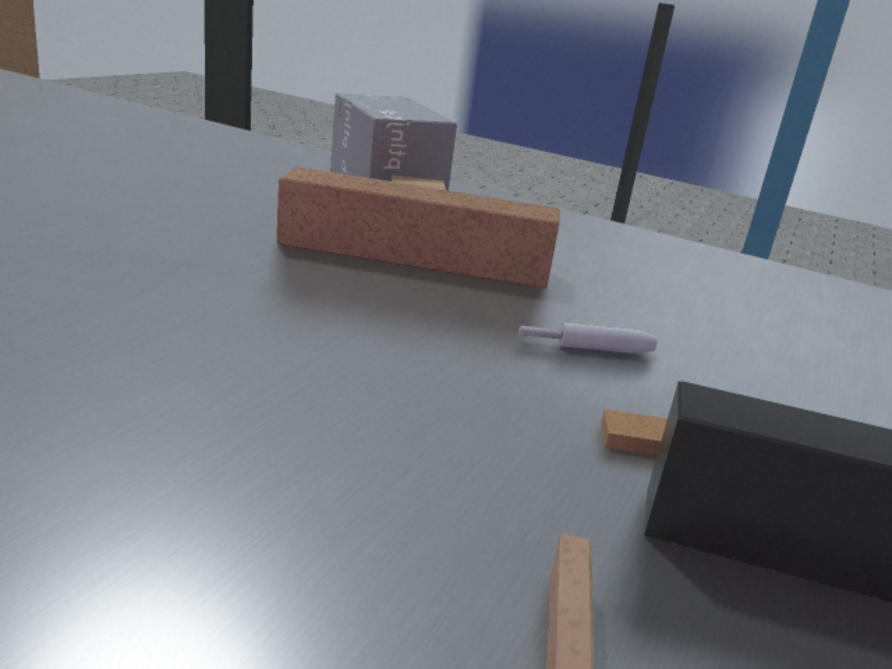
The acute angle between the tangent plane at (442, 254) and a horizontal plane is 90°.
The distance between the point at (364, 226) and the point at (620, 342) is 14.0 cm.
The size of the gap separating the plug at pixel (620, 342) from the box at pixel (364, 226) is 5.9 cm.
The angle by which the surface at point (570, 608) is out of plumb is 90°.
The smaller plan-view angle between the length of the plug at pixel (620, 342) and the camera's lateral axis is 2°.
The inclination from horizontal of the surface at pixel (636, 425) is 0°.
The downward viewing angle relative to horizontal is 25°.
